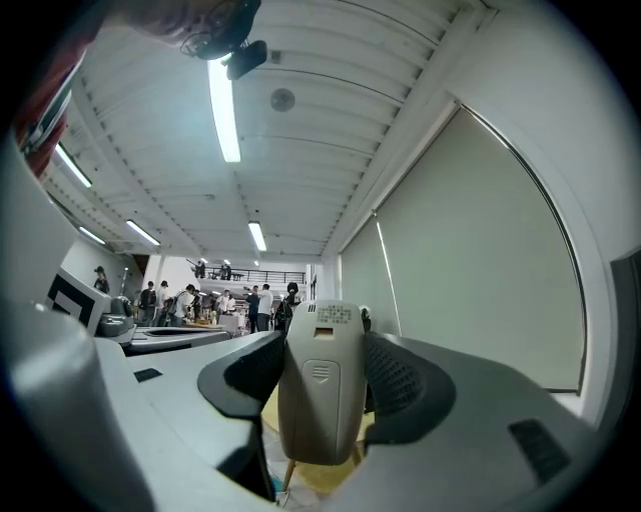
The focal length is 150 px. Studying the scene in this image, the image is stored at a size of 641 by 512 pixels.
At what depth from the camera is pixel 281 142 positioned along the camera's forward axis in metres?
1.601

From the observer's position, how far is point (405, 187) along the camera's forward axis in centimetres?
168.6

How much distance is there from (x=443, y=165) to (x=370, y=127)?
948 mm

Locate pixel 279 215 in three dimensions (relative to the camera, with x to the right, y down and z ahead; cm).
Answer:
(-90.1, -88.3, 296.9)

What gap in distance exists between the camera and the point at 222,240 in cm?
369.6

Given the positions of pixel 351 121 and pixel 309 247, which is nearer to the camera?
pixel 351 121

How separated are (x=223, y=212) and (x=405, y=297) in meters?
3.493

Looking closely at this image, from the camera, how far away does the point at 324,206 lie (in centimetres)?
277.2

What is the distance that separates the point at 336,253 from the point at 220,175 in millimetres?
2849

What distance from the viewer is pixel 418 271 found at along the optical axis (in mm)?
1522

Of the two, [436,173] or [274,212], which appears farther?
[274,212]

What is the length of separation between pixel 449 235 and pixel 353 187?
1.678 m

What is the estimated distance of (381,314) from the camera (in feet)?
6.993

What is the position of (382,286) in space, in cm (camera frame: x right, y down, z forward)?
(86.5, 41.7, 217.3)

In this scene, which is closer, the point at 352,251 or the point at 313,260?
the point at 352,251

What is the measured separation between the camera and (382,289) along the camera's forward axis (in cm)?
217.0

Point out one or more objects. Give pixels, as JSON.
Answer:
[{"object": "remote control", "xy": [321, 385]}]

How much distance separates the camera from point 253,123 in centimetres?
131.9
